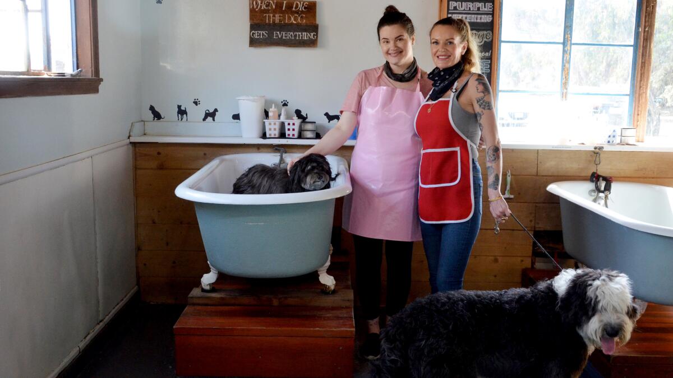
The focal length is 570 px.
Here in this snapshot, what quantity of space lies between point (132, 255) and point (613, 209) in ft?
9.24

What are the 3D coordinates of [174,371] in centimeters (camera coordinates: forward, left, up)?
(261, 74, -84)

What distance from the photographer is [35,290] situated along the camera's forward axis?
2160 mm

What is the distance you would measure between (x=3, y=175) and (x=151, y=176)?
141cm

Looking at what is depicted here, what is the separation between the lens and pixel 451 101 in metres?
2.23

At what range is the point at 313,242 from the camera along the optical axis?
246 cm

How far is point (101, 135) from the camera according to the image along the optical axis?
2.86 metres

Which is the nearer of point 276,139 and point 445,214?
point 445,214

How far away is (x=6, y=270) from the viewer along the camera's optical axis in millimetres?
1967

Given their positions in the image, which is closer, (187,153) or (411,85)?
(411,85)

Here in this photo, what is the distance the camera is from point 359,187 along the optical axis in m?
2.62

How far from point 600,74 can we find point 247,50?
220 cm

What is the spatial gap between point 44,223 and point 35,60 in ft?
2.25

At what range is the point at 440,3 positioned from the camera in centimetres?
338

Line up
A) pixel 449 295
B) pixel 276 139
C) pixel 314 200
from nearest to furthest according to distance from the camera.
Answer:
1. pixel 449 295
2. pixel 314 200
3. pixel 276 139

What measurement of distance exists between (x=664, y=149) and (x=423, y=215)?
1849 mm

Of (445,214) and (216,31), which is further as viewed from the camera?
(216,31)

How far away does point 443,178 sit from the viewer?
2.28 meters

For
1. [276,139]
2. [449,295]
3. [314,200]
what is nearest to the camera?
[449,295]

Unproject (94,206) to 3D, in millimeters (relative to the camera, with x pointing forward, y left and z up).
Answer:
(2760, 1176, -87)

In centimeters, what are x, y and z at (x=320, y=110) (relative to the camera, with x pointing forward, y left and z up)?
(351, 10, 49)

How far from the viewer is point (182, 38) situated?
3.43m

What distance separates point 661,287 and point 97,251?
8.54 feet
